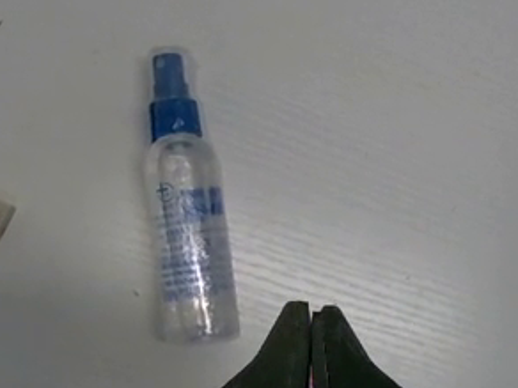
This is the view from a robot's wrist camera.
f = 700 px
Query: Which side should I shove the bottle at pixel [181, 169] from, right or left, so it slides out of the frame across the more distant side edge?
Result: Left
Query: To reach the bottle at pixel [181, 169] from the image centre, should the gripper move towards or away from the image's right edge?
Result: Away from
